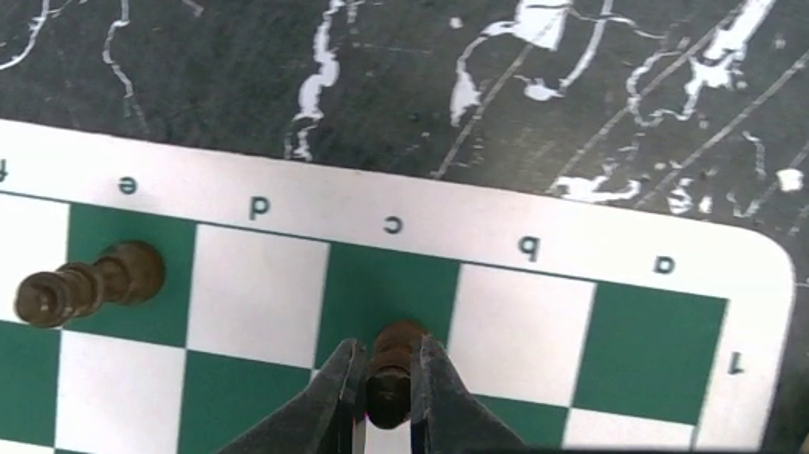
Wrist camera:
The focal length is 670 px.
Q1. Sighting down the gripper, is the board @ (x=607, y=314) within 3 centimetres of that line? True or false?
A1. False

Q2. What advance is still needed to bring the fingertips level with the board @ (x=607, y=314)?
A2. About 28 millimetres

